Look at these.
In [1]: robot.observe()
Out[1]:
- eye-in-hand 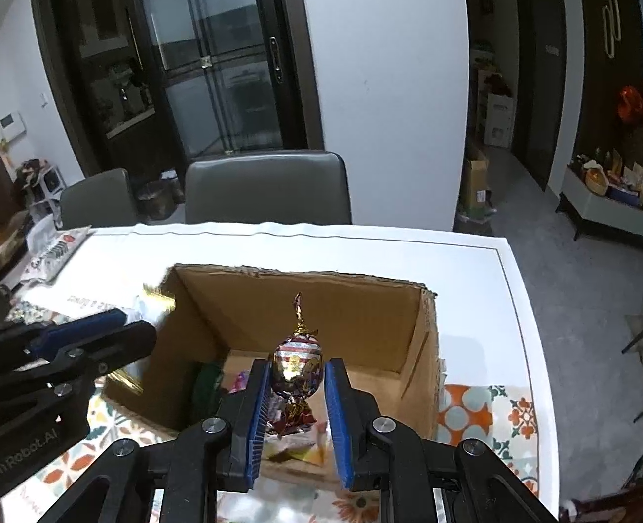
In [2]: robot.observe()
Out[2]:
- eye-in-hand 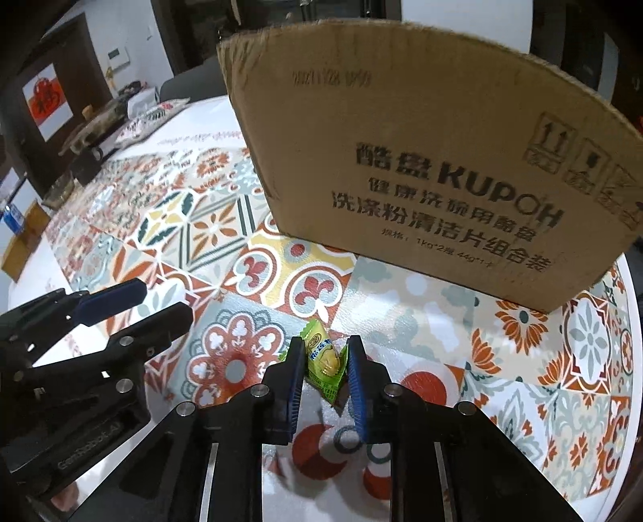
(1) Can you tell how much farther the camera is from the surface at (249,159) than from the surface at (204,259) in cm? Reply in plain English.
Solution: How much farther the surface at (249,159) is than the surface at (204,259) from the camera: 7.7 cm.
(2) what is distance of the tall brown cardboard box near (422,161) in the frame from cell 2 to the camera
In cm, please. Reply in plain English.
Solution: Along the camera's viewing axis, the tall brown cardboard box near (422,161) in the frame from cell 2 is 9.0 cm out.
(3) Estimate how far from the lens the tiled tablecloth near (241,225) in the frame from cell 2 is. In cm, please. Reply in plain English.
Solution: The camera is separated from the tiled tablecloth near (241,225) in the frame from cell 2 by 20.9 cm.
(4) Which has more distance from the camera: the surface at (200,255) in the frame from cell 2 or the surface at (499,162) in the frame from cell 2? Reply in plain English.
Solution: Ranking the surface at (499,162) in the frame from cell 2 and the surface at (200,255) in the frame from cell 2 by depth, the farther comes out as the surface at (200,255) in the frame from cell 2.
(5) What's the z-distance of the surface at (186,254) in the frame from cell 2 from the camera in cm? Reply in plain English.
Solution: The z-distance from the camera to the surface at (186,254) in the frame from cell 2 is 20.0 cm.
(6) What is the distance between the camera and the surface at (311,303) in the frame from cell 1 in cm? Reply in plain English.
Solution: The surface at (311,303) in the frame from cell 1 lies at roughly 25.6 cm from the camera.
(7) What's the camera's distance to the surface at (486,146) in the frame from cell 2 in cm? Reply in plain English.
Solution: Looking through the camera, the surface at (486,146) in the frame from cell 2 is about 6.9 cm away.
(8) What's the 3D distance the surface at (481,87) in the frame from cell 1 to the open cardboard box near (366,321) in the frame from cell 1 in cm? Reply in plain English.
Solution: A string stretched from the surface at (481,87) in the frame from cell 1 to the open cardboard box near (366,321) in the frame from cell 1 would measure 350.2 cm.
